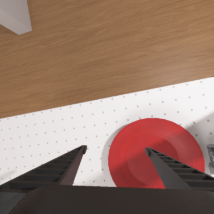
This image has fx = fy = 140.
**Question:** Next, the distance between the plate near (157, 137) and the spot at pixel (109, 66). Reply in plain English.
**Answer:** roughly 85 centimeters

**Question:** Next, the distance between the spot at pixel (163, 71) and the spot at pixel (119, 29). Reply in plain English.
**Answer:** roughly 46 centimeters

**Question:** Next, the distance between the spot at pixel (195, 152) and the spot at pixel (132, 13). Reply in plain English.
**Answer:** roughly 109 centimeters

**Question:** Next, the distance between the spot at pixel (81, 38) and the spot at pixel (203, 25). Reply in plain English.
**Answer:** roughly 88 centimeters

